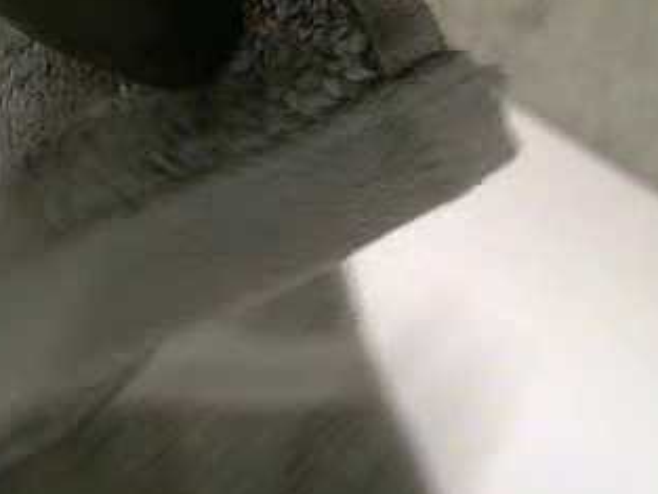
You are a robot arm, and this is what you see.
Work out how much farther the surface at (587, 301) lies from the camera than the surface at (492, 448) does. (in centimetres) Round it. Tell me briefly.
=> 13 cm behind.
